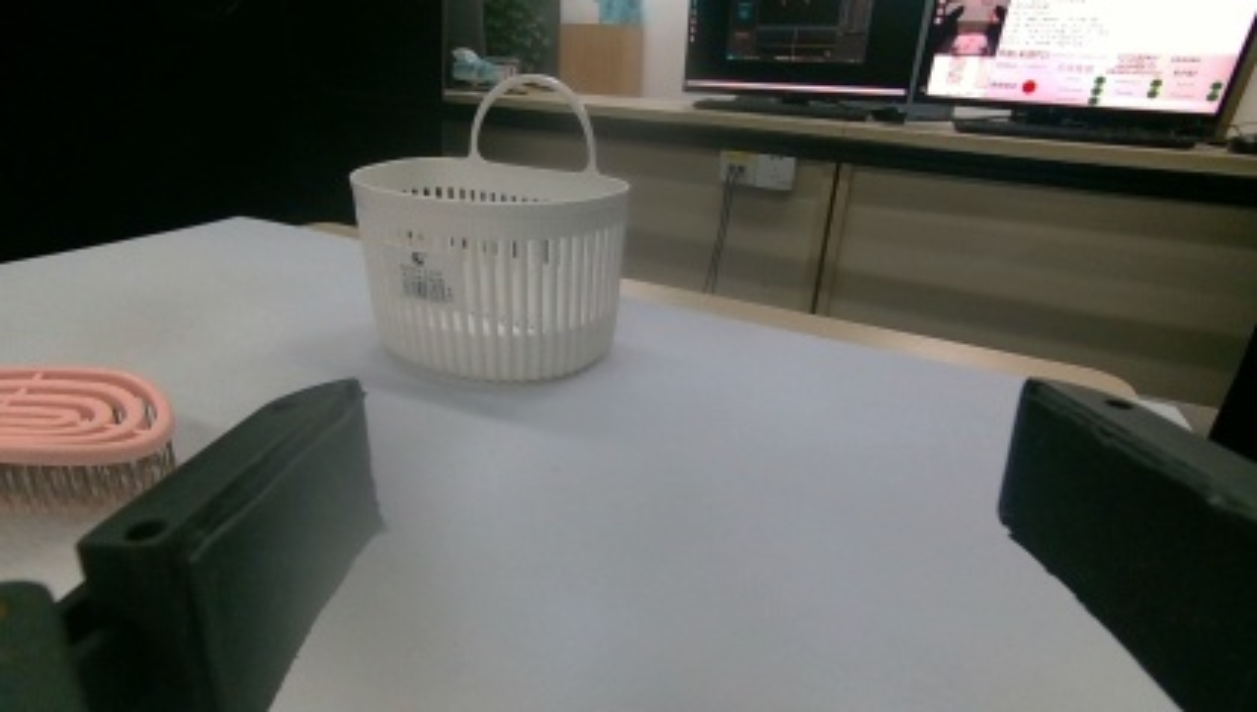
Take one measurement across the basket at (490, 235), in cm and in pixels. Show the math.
Real span ≈ 14.2 cm
Edge pixels: (366, 255), (623, 211)
Span in the image = √((623 − 366)² + (255 − 211)²) = 261 px
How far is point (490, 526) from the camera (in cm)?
25.1
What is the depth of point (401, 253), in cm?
33.4
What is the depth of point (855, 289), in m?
1.501
